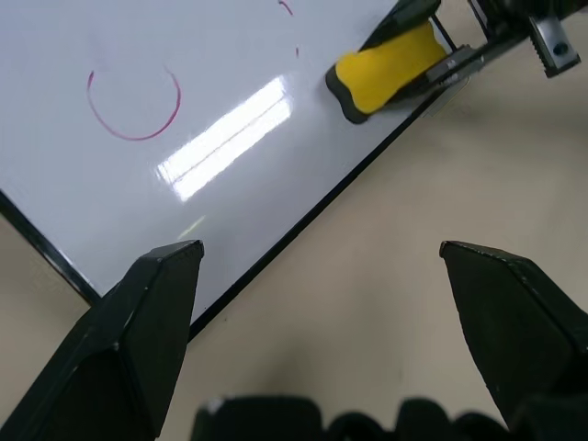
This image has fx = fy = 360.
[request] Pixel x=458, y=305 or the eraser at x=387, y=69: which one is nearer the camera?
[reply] Going with pixel x=458, y=305.
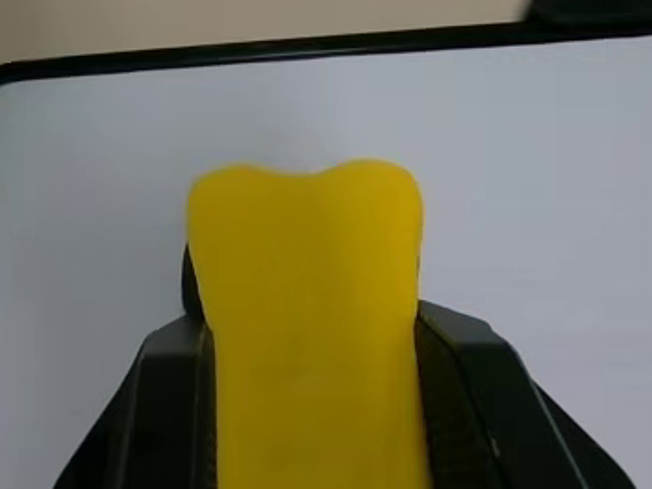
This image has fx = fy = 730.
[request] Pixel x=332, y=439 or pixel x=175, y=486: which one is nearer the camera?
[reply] Going with pixel x=175, y=486.
